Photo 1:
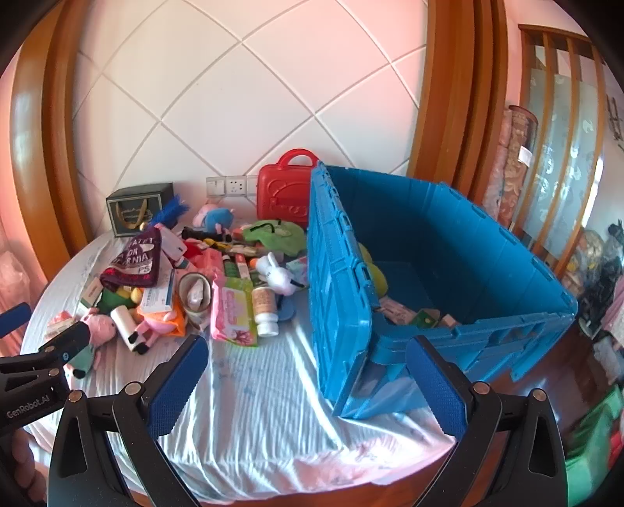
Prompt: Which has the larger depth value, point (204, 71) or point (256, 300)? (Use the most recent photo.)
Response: point (204, 71)

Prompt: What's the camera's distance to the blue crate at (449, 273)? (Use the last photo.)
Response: ~22.2 inches

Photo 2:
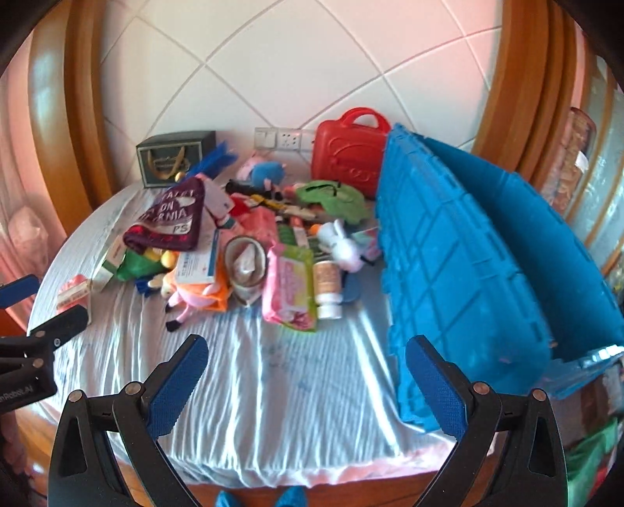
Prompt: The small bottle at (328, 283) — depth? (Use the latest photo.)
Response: ~16.7 inches

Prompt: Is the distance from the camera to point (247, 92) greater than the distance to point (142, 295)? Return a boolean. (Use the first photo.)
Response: true

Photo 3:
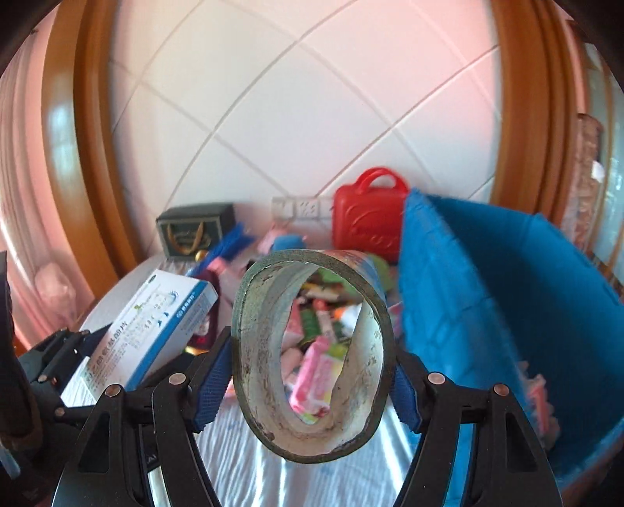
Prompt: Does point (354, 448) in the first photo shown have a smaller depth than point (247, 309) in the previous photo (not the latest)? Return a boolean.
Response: true

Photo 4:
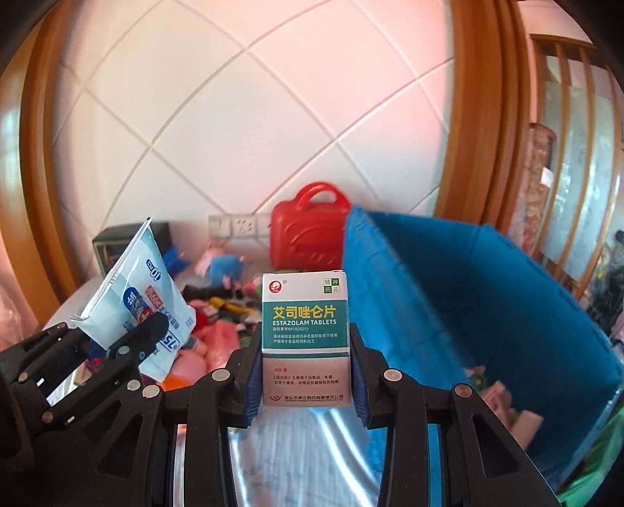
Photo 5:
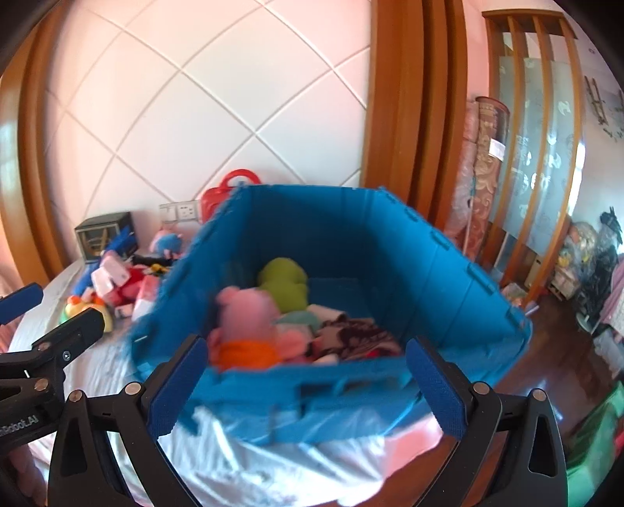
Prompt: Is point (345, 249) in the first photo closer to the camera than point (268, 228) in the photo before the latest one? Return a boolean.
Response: true

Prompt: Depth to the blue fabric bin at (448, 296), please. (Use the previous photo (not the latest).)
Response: ~24.1 inches

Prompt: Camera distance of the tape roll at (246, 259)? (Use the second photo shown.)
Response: ~16.0 inches

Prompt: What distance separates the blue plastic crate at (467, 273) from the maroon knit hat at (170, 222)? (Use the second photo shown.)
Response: ~17.7 inches

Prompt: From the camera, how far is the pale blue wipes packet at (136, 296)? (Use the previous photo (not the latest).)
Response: ~4.1 inches

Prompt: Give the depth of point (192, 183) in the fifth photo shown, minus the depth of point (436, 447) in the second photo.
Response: 22.1 inches

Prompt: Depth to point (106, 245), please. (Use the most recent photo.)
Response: ~28.3 inches

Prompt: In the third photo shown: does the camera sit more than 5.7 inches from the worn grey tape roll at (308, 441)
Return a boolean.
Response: false

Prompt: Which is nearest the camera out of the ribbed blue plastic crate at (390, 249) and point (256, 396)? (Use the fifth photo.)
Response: point (256, 396)

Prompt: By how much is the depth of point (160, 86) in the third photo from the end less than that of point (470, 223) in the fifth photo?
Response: 19.7 inches

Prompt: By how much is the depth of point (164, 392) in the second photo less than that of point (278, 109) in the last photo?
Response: 27.8 inches

